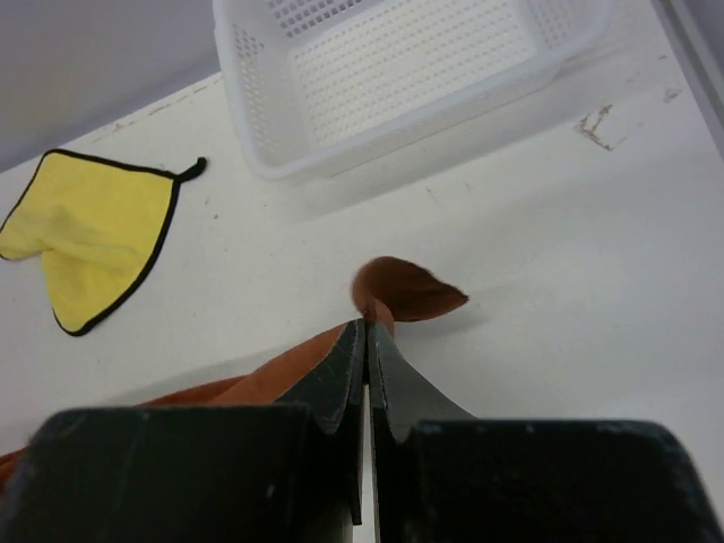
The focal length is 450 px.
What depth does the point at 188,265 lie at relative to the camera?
22.14 inches

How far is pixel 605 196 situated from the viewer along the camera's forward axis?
0.424m

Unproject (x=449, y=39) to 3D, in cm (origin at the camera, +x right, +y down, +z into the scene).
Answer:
(8.9, -27.2, 50.1)

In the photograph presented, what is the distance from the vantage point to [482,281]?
0.447m

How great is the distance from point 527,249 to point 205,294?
0.378m

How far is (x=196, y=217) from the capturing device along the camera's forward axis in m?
0.571

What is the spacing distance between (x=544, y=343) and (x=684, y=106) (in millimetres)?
261

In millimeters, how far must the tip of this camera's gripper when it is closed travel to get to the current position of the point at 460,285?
316

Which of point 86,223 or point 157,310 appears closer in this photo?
point 157,310

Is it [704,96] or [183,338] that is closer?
[704,96]

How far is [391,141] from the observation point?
458mm

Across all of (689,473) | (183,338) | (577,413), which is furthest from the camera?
(183,338)

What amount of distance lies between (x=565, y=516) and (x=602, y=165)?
47.1 cm

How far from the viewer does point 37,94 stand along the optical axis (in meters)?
0.590

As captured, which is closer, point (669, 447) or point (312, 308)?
point (669, 447)

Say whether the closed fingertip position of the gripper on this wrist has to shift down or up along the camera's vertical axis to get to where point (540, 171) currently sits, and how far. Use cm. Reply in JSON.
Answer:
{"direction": "up", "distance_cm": 12.6}

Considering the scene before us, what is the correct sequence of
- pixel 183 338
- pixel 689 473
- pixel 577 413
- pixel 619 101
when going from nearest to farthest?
pixel 689 473, pixel 577 413, pixel 619 101, pixel 183 338

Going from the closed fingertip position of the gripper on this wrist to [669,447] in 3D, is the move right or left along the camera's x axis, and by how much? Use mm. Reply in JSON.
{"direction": "right", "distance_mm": 23}

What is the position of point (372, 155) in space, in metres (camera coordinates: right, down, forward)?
(0.002, -0.135, 0.487)

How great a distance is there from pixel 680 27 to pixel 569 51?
0.195m

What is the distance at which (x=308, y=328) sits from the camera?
1.627 feet

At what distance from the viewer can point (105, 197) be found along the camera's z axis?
0.624 metres

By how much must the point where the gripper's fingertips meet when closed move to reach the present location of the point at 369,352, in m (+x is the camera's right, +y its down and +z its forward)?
(0.001, 0.001, -0.033)

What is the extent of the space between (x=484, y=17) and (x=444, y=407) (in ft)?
1.739

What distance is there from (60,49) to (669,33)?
2.250ft

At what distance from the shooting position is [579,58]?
455 millimetres

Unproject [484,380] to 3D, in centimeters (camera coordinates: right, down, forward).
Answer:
(11.0, 9.8, 42.9)
